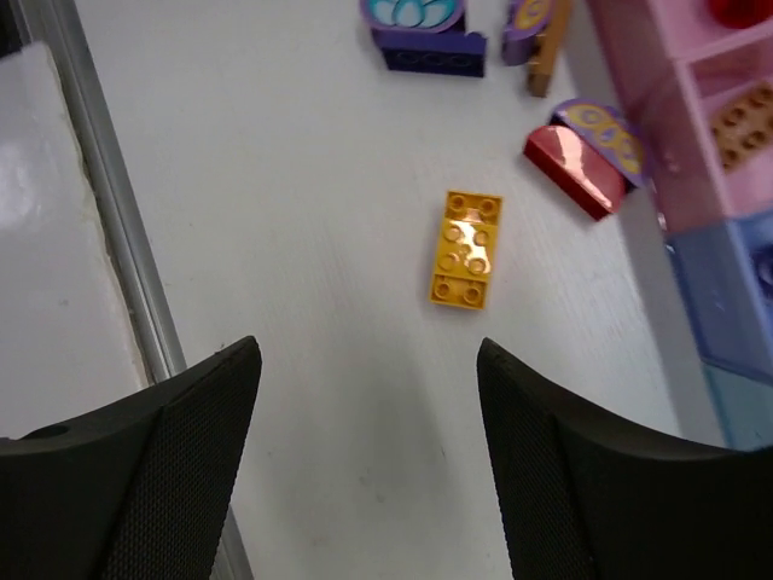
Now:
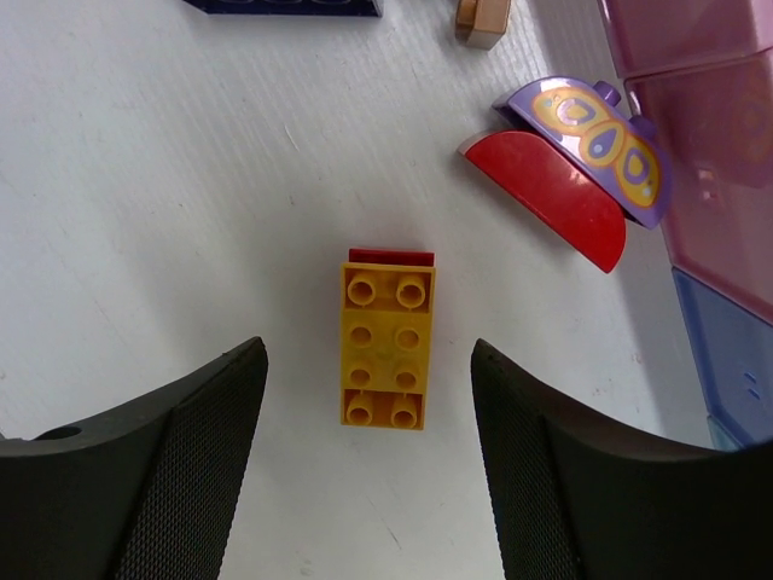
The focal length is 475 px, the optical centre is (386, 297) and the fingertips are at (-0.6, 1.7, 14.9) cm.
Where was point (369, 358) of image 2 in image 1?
[455, 248]
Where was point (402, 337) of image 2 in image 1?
[479, 235]
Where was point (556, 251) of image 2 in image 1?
[582, 221]
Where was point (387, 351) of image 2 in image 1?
[468, 244]
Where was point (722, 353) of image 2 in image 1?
[697, 285]
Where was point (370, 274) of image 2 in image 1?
[464, 194]
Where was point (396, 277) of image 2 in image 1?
[480, 197]
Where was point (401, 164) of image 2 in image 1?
[486, 159]
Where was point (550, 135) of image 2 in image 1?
[576, 128]
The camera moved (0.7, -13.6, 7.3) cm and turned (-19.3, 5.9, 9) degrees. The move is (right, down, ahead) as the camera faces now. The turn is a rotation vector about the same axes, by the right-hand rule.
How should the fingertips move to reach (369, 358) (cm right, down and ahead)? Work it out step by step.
In image 1: (455, 248)
Lens distortion: small
With the camera's turn undone = (455, 248) rotated by (19.3, -5.9, -9) degrees = (387, 68)
Parallax in y = 68 − 358 = -290 px
Pixels from centre = 68 − 297 = -229 px
Depth = (focal length × move down − pixels from centre × move ahead) / parallax = (475 × (-13.6) − (-229) × 7.3) / (-290) = (-6460 − (-1671.7)) / (-290) = -4788.3 / (-290) = 16.5 cm
Right of the camera = (x − centre x) × depth / focal length = (369 − 386) × 16.5 / 475 = -0.6 cm
Down from the camera = (y − centre y) × depth / focal length = (358 − 297) × 16.5 / 475 = 2.1 cm
Offset = (right, down, depth) − fingertips = (-0.6, 2.1, 16.5) − (-0.6, 1.7, 14.9) = (0.0, 0.4, 1.6) cm
Between the fingers? maybe
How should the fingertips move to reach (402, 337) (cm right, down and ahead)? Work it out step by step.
In image 1: (479, 235)
Lens distortion: small
With the camera's turn undone = (479, 235) rotated by (19.3, -5.9, -9) degrees = (411, 49)
Parallax in y = 49 − 337 = -288 px
Pixels from centre = 49 − 297 = -248 px
Depth = (focal length × move down − pixels from centre × move ahead) / parallax = (475 × (-13.6) − (-248) × 7.3) / (-288) = (-6460 − (-1810.4)) / (-288) = -4649.6 / (-288) = 16.1 cm
Right of the camera = (x − centre x) × depth / focal length = (402 − 386) × 16.1 / 475 = 0.5 cm
Down from the camera = (y − centre y) × depth / focal length = (337 − 297) × 16.1 / 475 = 1.4 cm
Offset = (right, down, depth) − fingertips = (0.5, 1.4, 16.1) − (-0.6, 1.7, 14.9) = (1.1, -0.3, 1.2) cm
Between the fingers? maybe
